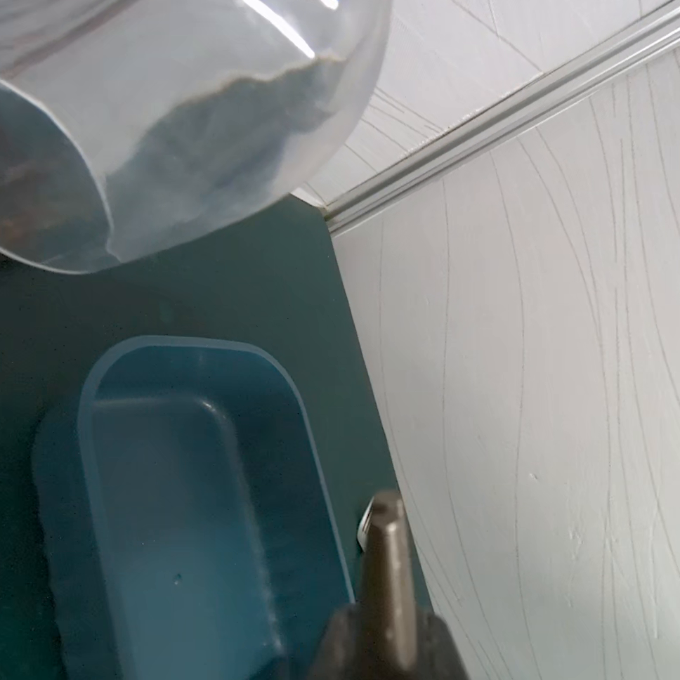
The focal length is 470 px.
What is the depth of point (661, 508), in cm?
51.0
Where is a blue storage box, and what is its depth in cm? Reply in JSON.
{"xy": [192, 542], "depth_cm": 29.8}
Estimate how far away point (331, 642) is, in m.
0.082
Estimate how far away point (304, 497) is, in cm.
32.8
